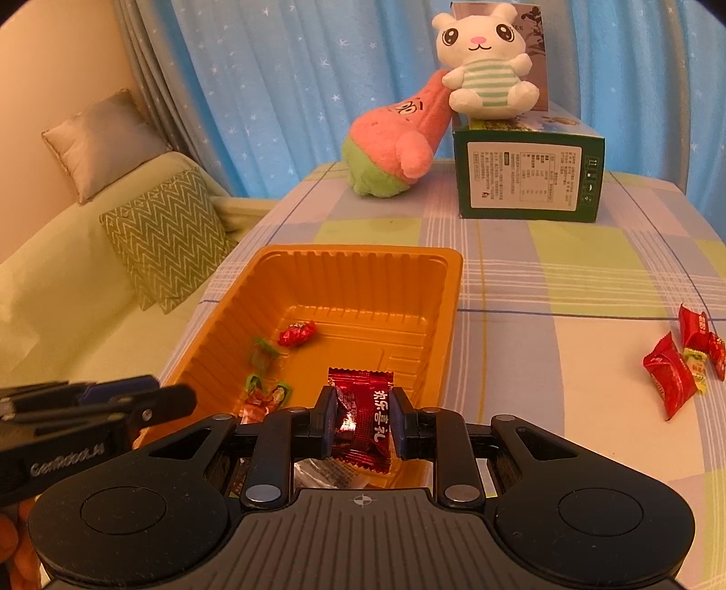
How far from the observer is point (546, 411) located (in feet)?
0.784

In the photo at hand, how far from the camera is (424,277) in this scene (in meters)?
0.312

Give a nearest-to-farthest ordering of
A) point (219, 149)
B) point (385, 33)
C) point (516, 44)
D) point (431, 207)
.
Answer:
point (516, 44) → point (431, 207) → point (385, 33) → point (219, 149)

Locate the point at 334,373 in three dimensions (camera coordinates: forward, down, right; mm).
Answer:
(157, 27, -13)

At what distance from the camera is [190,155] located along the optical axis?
3.967 ft

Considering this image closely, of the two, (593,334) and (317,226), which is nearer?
(593,334)

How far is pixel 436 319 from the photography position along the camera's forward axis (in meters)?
0.256

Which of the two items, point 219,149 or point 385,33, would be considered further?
point 219,149

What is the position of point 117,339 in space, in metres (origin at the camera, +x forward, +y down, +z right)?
(0.980, 0.087, -0.870)

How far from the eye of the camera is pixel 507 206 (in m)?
0.414

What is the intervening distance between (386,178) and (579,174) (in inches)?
11.13

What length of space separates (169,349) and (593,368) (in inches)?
39.64

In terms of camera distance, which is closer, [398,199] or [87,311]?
[398,199]

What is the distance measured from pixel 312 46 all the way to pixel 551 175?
72.6cm

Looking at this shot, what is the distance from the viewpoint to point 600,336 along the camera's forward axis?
0.271 meters

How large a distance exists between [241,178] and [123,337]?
772mm

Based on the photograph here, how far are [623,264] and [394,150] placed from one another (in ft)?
1.157

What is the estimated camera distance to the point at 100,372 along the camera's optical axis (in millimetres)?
879

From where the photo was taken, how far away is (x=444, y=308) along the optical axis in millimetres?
253

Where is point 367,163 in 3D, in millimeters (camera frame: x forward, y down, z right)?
(481, -230, 9)

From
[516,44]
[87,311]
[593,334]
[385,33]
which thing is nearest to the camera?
[593,334]

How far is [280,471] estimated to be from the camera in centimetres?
6.4

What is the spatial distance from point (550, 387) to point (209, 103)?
135.4cm
